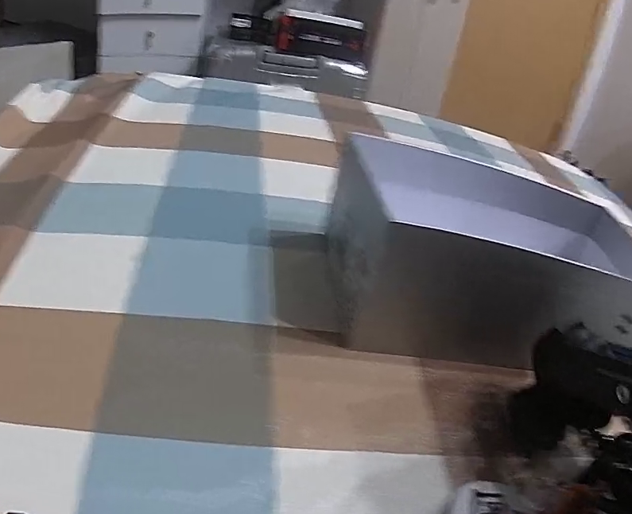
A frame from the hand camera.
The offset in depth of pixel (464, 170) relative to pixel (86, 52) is -131.1 centimetres.
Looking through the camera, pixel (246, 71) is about 134.7 centimetres away.
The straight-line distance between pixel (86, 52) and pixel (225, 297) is 177.1 centimetres.
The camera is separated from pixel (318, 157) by 39.5 centimetres.
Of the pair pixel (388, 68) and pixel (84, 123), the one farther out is pixel (388, 68).
